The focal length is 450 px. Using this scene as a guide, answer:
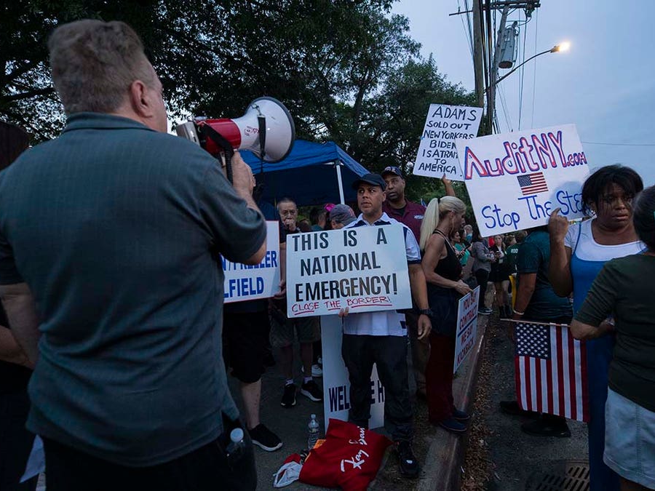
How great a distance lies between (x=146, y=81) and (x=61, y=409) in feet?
2.73

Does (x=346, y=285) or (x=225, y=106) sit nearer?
(x=346, y=285)

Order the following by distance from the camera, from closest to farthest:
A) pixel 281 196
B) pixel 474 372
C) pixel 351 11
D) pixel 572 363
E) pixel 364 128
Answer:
pixel 572 363, pixel 474 372, pixel 351 11, pixel 281 196, pixel 364 128

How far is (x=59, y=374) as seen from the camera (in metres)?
1.06

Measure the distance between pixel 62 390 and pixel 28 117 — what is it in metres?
11.6

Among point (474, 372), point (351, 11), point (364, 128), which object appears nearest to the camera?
point (474, 372)

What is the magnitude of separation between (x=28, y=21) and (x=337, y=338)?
21.1ft

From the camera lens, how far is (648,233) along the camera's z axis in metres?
1.71

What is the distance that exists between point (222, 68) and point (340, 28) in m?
2.24

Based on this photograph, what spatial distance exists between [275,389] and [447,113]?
159 inches

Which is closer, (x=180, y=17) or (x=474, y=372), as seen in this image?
(x=474, y=372)

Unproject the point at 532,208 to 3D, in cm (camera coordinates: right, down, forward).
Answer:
(146, -26, 312)

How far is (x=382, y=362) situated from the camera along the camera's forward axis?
9.60 ft

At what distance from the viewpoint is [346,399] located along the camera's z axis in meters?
3.38

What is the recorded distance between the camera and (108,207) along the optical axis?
3.26 feet

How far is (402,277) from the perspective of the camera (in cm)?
296

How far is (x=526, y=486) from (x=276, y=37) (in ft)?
22.0

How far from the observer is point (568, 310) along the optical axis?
369cm

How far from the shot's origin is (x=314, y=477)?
2.66 m

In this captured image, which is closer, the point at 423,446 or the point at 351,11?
the point at 423,446

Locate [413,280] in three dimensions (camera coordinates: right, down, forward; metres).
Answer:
(0.62, 0.25, 3.16)

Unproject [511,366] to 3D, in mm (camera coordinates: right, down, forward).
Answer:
(2444, 1604, 5828)

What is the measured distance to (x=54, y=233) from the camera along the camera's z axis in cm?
100
